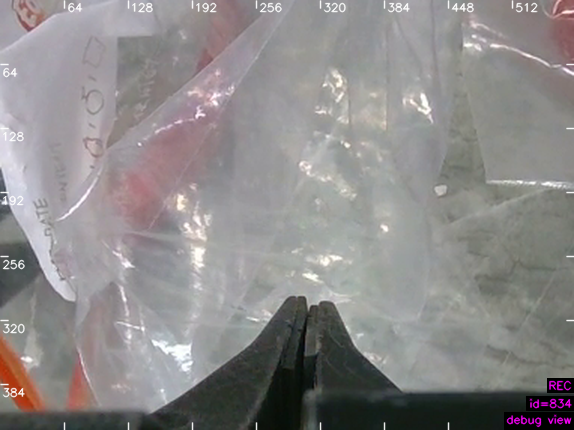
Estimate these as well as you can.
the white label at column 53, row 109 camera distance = 220 mm
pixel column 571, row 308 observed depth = 170 mm
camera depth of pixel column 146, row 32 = 254 mm
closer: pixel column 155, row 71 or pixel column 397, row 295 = pixel column 397, row 295
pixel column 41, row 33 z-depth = 217 mm
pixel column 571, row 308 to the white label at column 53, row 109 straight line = 189 mm
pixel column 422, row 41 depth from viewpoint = 204 mm
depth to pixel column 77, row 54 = 227 mm
